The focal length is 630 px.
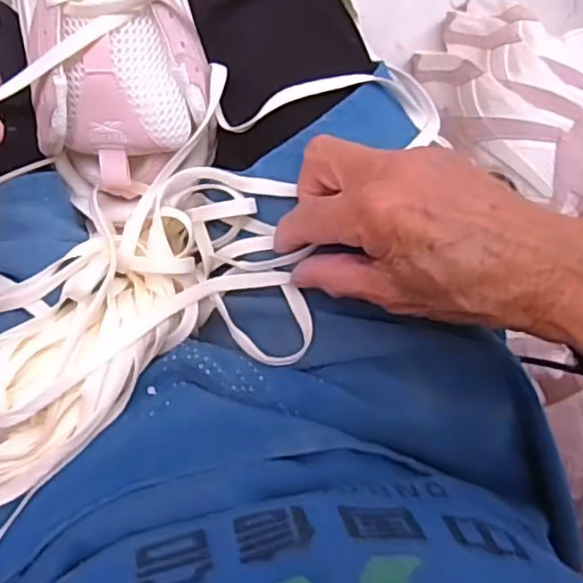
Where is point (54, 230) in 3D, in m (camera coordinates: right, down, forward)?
(-0.128, -0.032, 0.322)

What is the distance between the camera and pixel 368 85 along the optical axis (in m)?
0.347

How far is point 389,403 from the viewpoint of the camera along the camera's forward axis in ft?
1.152

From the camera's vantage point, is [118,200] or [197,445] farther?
[118,200]

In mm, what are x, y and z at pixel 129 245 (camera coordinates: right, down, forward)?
(-89, -25, 330)

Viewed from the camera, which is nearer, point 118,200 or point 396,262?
point 396,262

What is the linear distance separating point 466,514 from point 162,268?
0.571 ft

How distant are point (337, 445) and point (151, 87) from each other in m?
0.197

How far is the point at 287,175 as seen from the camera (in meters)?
0.338

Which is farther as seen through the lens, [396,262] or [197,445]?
[197,445]

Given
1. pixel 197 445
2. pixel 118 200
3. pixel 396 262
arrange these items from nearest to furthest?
pixel 396 262 → pixel 197 445 → pixel 118 200

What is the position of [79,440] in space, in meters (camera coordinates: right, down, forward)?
(-0.105, 0.071, 0.311)

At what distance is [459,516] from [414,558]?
3.8 cm

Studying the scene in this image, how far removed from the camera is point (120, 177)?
0.326 metres

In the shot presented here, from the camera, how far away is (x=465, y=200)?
0.275m

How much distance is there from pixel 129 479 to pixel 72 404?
4.4cm

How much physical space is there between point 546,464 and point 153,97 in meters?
0.293

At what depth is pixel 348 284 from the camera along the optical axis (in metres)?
0.307

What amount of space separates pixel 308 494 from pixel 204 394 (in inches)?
3.09

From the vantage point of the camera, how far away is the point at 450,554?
264 millimetres

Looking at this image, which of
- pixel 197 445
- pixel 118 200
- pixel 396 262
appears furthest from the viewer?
pixel 118 200

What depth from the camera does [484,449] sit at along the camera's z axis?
0.372 meters

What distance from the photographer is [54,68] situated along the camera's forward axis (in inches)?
11.29
